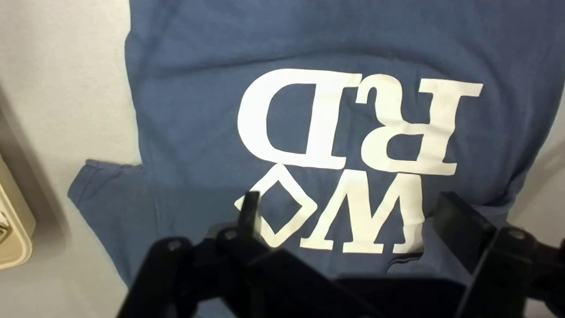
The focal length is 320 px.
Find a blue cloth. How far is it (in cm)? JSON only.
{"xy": [350, 106], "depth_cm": 34.7}
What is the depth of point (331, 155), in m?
0.364
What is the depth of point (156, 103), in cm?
34.8
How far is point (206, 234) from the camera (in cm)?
38.8
